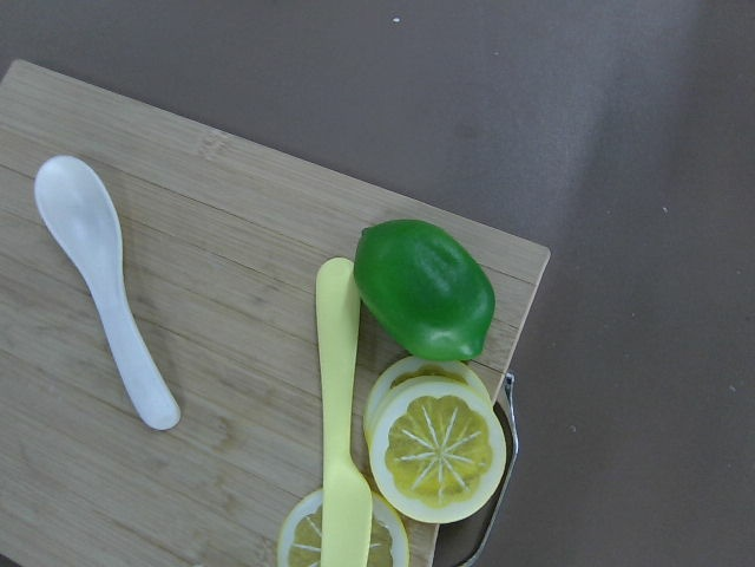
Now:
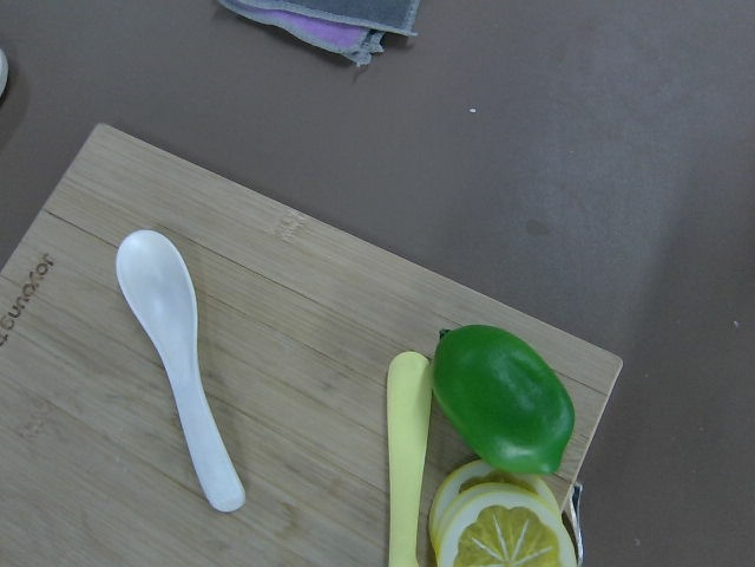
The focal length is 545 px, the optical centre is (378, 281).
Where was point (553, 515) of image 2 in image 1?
[483, 402]
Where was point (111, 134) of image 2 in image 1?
[29, 69]
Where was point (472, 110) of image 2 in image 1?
[396, 19]
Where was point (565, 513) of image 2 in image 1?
[498, 402]
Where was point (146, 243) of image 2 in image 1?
[64, 169]
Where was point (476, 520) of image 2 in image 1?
[405, 412]
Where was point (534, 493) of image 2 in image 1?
[465, 383]
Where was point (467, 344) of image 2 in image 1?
[384, 235]
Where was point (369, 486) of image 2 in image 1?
[303, 392]
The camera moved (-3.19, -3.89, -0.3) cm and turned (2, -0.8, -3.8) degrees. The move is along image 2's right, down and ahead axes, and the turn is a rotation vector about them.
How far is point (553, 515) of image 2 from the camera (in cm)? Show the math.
Match in image 1: (483, 402)
Lens distortion: small
Corrected for the turn = (483, 402) rotated by (-2, 0.8, 3.8) degrees = (483, 430)
Shift in y = 430 - 515 = -85 px
Pixels from centre = 430 - 281 = 149 px
Depth = (focal length * move down - pixels from centre * move ahead) / shift = (545 * (-3.89) - 149 * (-0.3)) / (-85) = (-2120.05 - (-44.7)) / (-85) = -2075.35 / (-85) = 24.4 cm
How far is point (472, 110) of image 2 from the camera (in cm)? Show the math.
Match in image 1: (396, 19)
Lens distortion: small
Corrected for the turn = (396, 19) rotated by (-2, 0.8, 3.8) degrees = (420, 44)
Shift in y = 44 - 110 = -66 px
Pixels from centre = 44 - 281 = -237 px
Depth = (focal length * move down - pixels from centre * move ahead) / shift = (545 * (-3.89) - (-237) * (-0.3)) / (-66) = (-2120.05 - 71.1) / (-66) = -2191.15 / (-66) = 33.2 cm
